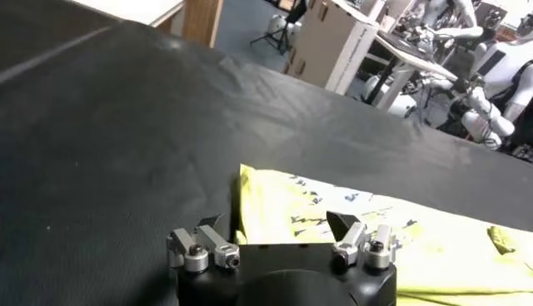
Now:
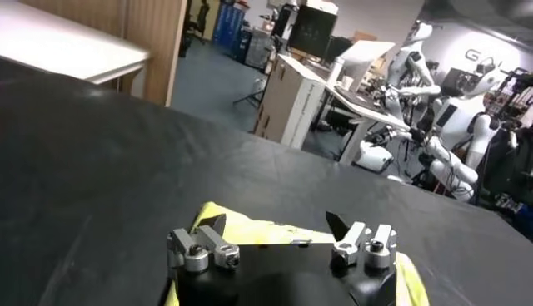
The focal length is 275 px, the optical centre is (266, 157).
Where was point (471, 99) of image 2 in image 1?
[523, 44]
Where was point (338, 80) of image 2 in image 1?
[376, 20]
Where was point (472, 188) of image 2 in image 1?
[501, 140]
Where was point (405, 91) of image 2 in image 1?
[442, 32]
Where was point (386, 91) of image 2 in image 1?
[422, 32]
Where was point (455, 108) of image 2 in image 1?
[502, 55]
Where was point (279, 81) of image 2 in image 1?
[319, 21]
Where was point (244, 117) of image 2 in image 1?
[263, 59]
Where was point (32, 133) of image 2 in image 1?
[148, 96]
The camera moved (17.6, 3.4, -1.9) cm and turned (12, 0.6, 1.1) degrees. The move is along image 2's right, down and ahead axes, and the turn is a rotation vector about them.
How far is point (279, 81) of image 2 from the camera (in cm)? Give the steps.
Same point in image 1: (319, 21)
Lens distortion: small
Corrected for the turn = (319, 21) rotated by (-12, -0.6, -1.1) degrees = (310, 86)
Shift in x = 310 - 279 = 31 px
Pixels from centre = 310 - 266 = 44 px
Depth = (focal length × move right - pixels from centre × move ahead) / shift = (275 × 17.6 - 44 × (-1.9)) / 31 = (4840 - (-83.6)) / 31 = 4923.6 / 31 = 158.8 cm
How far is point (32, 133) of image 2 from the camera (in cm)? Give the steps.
Same point in image 1: (148, 96)
Lens distortion: small
Corrected for the turn = (148, 96) rotated by (-12, -0.6, -1.1) degrees = (147, 157)
Shift in x = 147 - 32 = 115 px
Pixels from centre = 147 - 266 = -119 px
Depth = (focal length × move right - pixels from centre × move ahead) / shift = (275 × 17.6 - (-119) × (-1.9)) / 115 = (4840 - 226.1) / 115 = 4613.9 / 115 = 40.1 cm
